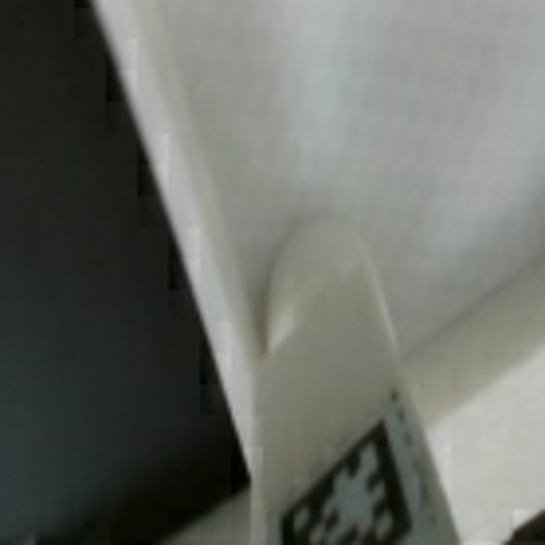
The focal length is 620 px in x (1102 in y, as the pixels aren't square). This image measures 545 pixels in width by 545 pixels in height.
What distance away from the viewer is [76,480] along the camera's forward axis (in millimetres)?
198

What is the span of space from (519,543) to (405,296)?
0.225ft

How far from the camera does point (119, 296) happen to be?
0.185 metres

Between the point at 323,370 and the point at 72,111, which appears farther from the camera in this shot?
the point at 72,111

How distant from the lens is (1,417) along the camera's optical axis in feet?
0.632

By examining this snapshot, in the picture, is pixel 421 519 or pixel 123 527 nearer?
pixel 421 519

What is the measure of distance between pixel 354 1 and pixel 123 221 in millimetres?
74

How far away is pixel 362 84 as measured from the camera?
0.561 ft

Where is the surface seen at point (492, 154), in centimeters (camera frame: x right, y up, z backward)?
(6.4, 1.9, -17.5)

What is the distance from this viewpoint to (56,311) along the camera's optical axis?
0.186 metres

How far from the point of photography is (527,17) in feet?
0.549

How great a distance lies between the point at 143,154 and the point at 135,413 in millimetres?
46

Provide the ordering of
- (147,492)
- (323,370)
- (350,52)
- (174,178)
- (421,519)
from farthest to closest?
(147,492), (350,52), (174,178), (323,370), (421,519)

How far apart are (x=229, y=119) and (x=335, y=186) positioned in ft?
0.104

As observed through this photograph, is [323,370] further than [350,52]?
No

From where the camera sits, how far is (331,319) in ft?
0.450

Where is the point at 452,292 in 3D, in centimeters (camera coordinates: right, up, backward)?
(5.5, -0.3, -18.4)

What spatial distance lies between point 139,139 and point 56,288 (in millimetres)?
35

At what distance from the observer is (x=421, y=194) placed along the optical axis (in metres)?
0.178

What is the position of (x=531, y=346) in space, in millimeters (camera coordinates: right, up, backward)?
(70, -11, -163)

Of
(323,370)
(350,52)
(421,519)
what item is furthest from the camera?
(350,52)

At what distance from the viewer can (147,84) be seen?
143mm

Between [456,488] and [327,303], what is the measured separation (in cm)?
5.4
